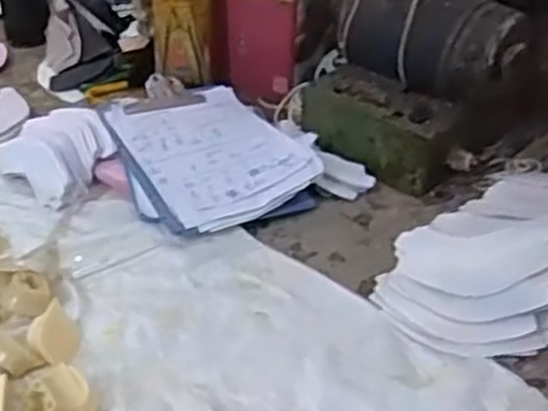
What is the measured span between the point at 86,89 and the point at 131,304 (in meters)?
0.38

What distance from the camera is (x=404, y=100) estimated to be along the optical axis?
0.77m

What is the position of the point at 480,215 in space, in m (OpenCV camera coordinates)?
(0.168, 0.010, 0.669)

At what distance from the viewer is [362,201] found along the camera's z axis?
75.2 cm

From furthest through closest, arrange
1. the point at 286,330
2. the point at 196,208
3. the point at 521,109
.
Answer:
the point at 521,109
the point at 196,208
the point at 286,330

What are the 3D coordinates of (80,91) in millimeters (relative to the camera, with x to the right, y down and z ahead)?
(-234, -138, 918)

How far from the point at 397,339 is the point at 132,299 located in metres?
0.22

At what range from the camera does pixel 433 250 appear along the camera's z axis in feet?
2.09

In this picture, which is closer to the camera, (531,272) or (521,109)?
(531,272)

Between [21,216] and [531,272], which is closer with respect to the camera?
[531,272]

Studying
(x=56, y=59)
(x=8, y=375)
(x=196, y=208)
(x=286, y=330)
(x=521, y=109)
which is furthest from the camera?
(x=56, y=59)

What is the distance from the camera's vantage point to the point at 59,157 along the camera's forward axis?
736 millimetres

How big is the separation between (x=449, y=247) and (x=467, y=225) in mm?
35

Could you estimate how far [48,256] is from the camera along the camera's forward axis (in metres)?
0.66

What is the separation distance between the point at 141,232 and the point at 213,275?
0.09 meters

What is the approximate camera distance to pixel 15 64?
1.00 meters

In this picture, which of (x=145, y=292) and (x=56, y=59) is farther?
(x=56, y=59)

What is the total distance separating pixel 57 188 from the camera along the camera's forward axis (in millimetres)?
719

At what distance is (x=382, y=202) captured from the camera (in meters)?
0.75

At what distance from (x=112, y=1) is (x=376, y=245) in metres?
0.55

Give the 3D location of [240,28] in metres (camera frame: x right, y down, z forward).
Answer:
(-0.041, -0.198, 0.889)

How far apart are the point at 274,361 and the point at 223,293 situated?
3.36 inches

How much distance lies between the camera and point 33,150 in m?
0.76
